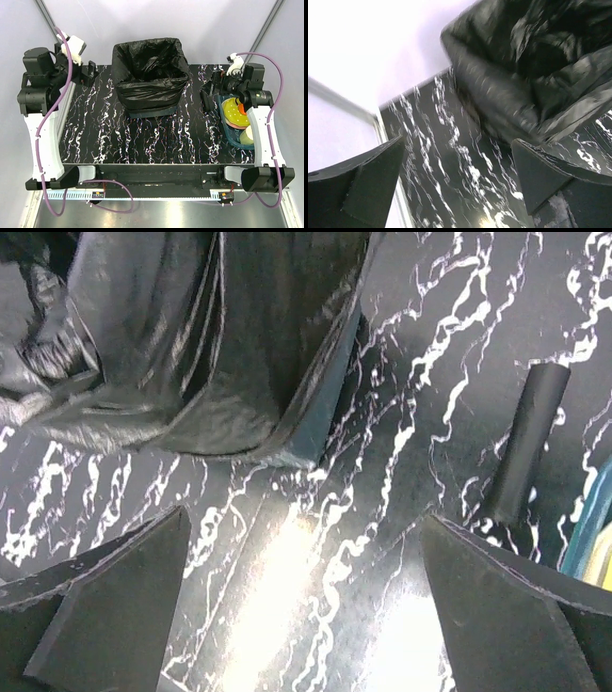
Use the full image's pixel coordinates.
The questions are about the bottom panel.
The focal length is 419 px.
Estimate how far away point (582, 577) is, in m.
0.309
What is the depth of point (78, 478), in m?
0.605
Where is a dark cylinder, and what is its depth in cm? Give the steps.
Location: (524, 442)
Edges: (499, 524), (556, 363)
Apparent span = √((556 - 499)² + (524 - 363)²) = 171 px
Physical span ≈ 15.9 cm
Depth = focal length · physical span / apparent span = 419 · 15.9 / 171 = 39.0 cm
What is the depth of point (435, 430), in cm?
44.0
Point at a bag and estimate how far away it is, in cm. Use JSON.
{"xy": [174, 334], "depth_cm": 18.1}
